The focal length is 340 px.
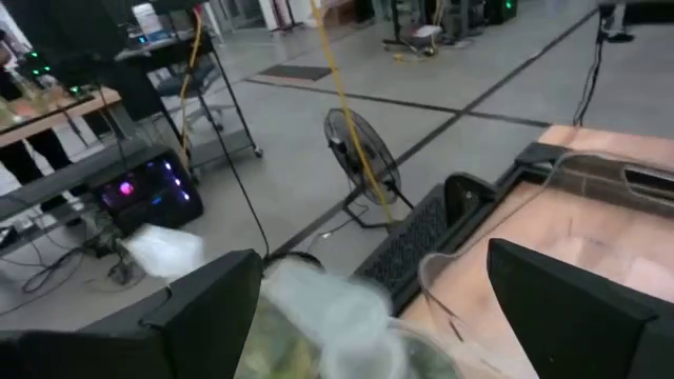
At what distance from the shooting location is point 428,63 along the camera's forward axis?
370.2 cm

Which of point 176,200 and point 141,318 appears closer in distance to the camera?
point 141,318

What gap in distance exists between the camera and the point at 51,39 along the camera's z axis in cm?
196.9

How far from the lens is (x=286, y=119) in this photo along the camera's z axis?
10.781 ft

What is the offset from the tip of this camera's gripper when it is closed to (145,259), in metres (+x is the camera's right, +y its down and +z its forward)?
(-0.082, 0.006, 0.016)

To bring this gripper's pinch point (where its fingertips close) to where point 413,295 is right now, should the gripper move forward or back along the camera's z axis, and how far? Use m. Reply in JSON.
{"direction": "forward", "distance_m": 0.269}

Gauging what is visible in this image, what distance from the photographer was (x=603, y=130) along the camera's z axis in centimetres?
201.4

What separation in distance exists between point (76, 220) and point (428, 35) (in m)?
3.886

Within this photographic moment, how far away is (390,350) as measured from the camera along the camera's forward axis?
9.5 cm

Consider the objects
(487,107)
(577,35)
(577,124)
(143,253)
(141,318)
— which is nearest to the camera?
(141,318)

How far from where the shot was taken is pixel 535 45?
3.371m

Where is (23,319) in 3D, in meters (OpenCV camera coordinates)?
(-1.700, 0.681, 1.819)

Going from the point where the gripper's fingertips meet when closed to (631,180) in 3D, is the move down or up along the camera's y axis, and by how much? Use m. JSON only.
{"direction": "up", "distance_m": 0.034}

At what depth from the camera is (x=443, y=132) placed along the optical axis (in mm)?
2447

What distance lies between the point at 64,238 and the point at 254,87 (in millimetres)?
2724

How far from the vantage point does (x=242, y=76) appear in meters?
4.842

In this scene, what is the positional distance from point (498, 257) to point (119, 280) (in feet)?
7.393

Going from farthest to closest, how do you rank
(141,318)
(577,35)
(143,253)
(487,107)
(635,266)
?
(577,35), (487,107), (635,266), (143,253), (141,318)

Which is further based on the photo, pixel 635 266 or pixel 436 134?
pixel 436 134

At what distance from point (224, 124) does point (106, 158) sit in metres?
1.496

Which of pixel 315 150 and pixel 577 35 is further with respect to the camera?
pixel 577 35

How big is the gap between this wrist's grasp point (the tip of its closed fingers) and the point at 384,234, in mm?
1632

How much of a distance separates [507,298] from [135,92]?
2.846 m

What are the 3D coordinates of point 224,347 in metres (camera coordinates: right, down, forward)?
(-0.028, 0.037, 0.081)

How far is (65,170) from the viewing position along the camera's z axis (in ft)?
6.374

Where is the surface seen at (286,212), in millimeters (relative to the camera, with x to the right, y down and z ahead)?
(-319, 116, 2071)

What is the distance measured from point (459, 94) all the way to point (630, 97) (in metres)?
1.139
